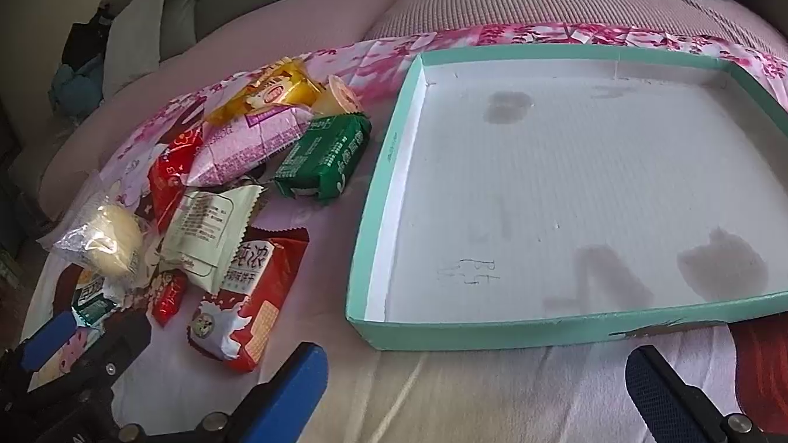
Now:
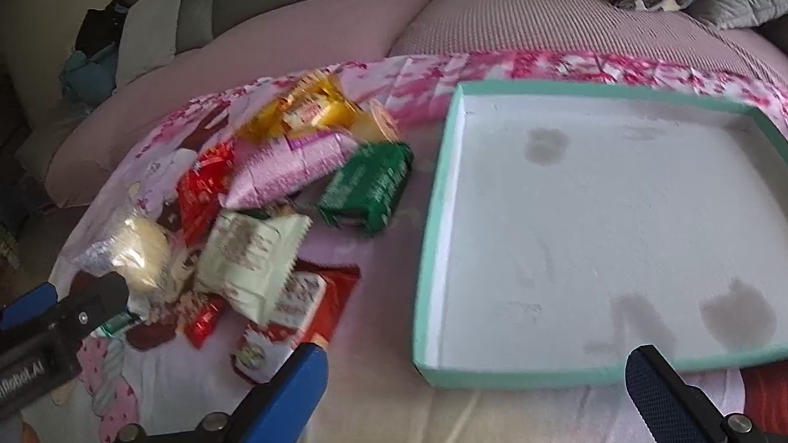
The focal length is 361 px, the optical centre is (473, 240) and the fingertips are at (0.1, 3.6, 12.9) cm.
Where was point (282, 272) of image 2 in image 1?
[234, 240]
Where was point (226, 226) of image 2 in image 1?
[187, 203]
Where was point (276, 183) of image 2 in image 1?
[236, 159]
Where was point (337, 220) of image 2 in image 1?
[294, 191]
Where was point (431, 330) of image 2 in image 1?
[373, 289]
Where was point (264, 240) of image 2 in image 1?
[218, 211]
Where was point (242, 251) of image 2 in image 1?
[199, 223]
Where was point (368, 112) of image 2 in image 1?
[329, 88]
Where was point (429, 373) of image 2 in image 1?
[368, 331]
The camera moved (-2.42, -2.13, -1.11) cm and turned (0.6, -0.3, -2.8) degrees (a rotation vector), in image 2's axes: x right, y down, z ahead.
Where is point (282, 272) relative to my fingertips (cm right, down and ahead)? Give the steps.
In image 1: (234, 240)
Lens distortion: too large to triangulate
Depth by eye ≈ 17.5 cm
Right of the camera ≈ -10.3 cm
Down from the camera ≈ 1.7 cm
Offset = (right, down, depth) - fingertips = (-10.3, 1.7, 17.5) - (0.1, 3.6, 12.9) = (-10.4, -1.9, 4.6) cm
Is that point where the fingertips would close? no
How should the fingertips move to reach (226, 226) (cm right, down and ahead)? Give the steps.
In image 1: (187, 203)
Lens distortion: too large to triangulate
Depth by eye ≈ 19.0 cm
Right of the camera ≈ -15.8 cm
Down from the camera ≈ -0.9 cm
Offset = (right, down, depth) - fingertips = (-15.8, -0.9, 19.0) - (0.1, 3.6, 12.9) = (-15.9, -4.5, 6.1) cm
Is that point where the fingertips would close? no
